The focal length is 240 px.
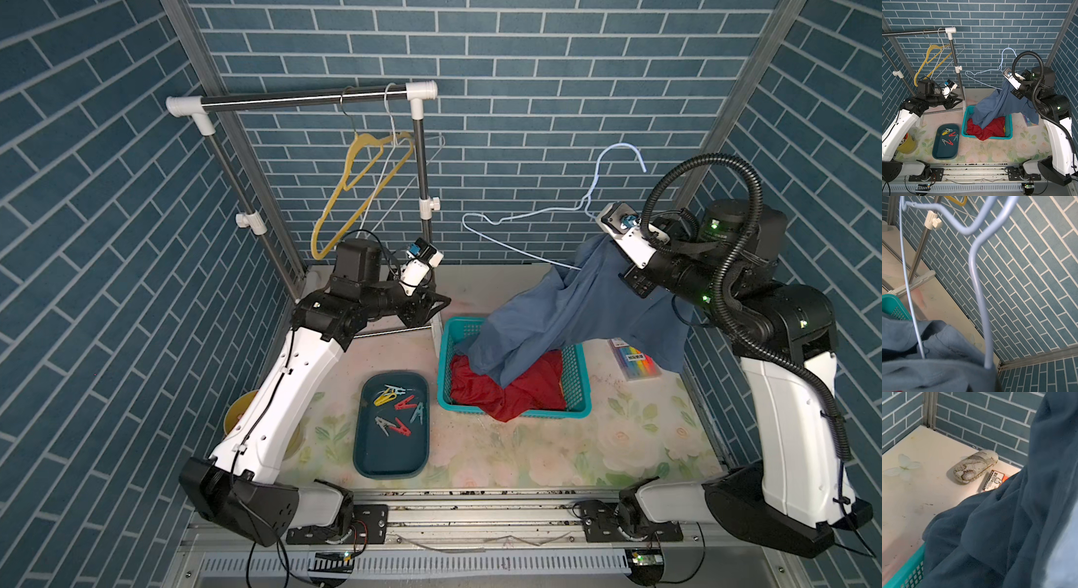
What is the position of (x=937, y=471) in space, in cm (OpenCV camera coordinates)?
(-12.8, -4.8, 69.8)

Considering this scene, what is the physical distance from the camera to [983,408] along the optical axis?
0.788 metres

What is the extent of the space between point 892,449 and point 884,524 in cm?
27.6

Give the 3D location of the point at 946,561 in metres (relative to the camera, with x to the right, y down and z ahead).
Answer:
(-0.045, 0.091, 0.309)

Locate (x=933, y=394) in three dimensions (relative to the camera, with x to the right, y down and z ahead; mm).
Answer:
(-160, -287, 813)

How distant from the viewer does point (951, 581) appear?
11.60 inches

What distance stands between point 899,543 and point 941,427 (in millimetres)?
489

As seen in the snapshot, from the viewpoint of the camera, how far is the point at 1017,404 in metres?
0.747

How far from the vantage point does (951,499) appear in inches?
24.96

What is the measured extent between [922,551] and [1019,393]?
52.0 cm

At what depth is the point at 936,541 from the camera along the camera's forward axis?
1.232 feet

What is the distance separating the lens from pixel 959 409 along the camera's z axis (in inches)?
32.11

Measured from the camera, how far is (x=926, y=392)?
82.0cm

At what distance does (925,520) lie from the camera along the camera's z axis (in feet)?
1.845

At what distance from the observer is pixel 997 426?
0.801m
